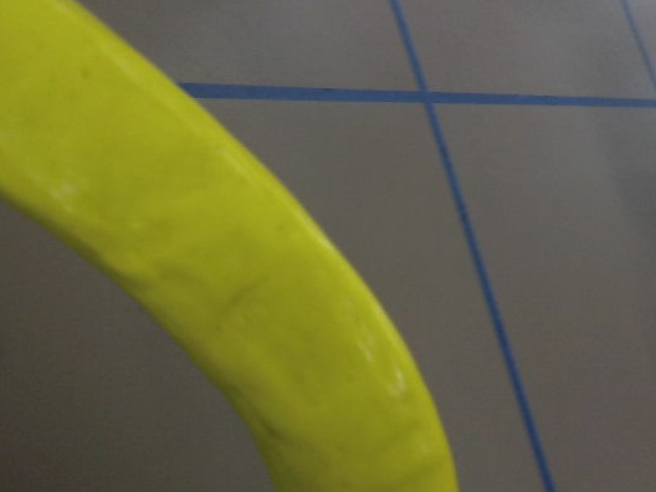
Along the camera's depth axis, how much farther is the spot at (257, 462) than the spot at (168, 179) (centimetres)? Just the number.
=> 22.1
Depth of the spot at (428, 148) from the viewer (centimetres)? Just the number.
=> 48.9
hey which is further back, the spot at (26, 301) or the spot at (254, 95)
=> spot at (254, 95)
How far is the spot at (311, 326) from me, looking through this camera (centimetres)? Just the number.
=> 12.2
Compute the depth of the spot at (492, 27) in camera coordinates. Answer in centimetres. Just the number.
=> 59.7
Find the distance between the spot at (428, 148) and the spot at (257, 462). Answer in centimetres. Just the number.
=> 28.8
